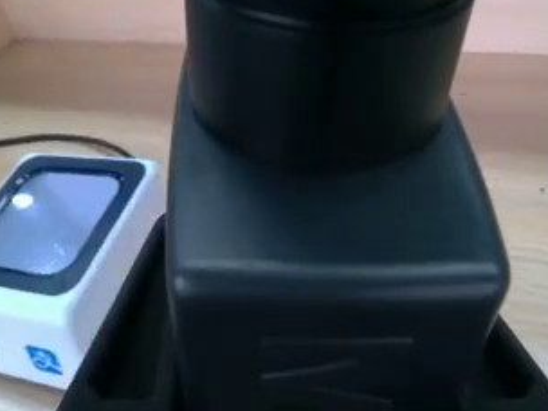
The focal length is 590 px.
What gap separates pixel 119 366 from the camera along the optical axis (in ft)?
0.276

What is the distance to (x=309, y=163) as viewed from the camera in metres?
0.068

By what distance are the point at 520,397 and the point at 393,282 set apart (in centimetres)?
3.4

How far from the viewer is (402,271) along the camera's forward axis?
62 millimetres

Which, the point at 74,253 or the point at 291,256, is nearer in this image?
the point at 291,256

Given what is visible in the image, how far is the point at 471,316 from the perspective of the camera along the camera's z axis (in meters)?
0.064

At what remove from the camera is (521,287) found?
12.12 inches

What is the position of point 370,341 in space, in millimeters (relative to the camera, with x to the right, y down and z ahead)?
(11, 15, 66)

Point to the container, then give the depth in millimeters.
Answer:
(332, 283), 61 millimeters

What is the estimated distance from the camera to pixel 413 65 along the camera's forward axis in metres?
0.063

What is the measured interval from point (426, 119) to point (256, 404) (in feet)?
0.134

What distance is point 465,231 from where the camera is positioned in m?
0.066

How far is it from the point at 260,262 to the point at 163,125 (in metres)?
0.452

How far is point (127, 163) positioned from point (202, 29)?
25.7 cm

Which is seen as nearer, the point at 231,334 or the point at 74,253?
the point at 231,334

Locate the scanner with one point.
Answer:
[44, 265]

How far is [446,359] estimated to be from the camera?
2.69 inches

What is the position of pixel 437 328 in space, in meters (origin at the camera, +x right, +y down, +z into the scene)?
(0.018, 0.014, 0.065)
